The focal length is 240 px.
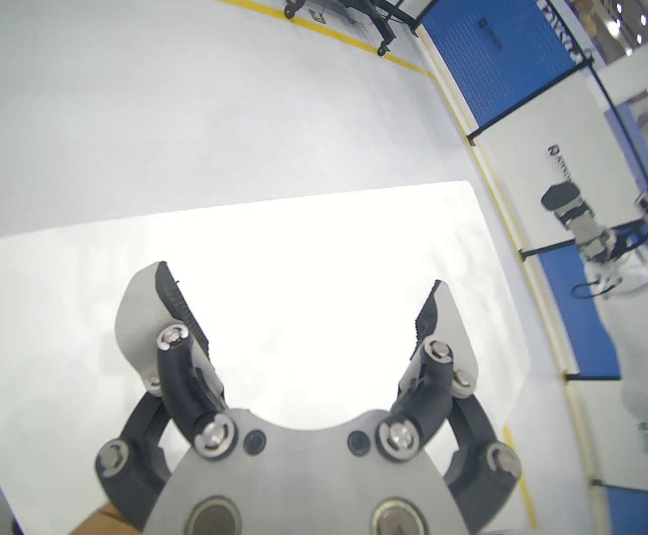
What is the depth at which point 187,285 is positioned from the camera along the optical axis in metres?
0.23

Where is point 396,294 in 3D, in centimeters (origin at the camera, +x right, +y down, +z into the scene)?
(14.9, 3.8, 41.6)

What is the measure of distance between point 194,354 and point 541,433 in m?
3.08

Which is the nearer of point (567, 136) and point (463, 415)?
point (463, 415)

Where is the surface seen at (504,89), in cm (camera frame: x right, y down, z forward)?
(200.2, -186.1, 229.3)

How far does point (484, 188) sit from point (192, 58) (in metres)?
2.85

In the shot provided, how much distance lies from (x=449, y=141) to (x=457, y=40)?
1307mm

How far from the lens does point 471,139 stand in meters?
2.63

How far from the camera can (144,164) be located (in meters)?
0.82

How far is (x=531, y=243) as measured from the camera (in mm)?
2500

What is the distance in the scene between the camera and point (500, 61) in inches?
88.04

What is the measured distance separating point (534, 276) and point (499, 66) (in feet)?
7.34

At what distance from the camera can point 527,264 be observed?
2585 mm

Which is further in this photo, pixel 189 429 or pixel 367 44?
pixel 367 44

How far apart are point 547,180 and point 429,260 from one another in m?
2.84

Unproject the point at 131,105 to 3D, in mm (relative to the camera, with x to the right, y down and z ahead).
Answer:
(-660, -615, 844)

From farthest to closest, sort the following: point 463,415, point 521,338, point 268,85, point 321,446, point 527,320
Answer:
point 527,320 > point 268,85 > point 521,338 > point 463,415 > point 321,446

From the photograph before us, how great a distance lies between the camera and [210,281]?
0.24 metres

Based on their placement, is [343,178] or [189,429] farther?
[343,178]

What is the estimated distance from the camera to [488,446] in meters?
0.07

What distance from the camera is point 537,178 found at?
2.28 m

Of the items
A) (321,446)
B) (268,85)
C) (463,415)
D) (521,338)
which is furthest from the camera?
(268,85)

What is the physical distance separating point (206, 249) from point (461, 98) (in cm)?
358.8
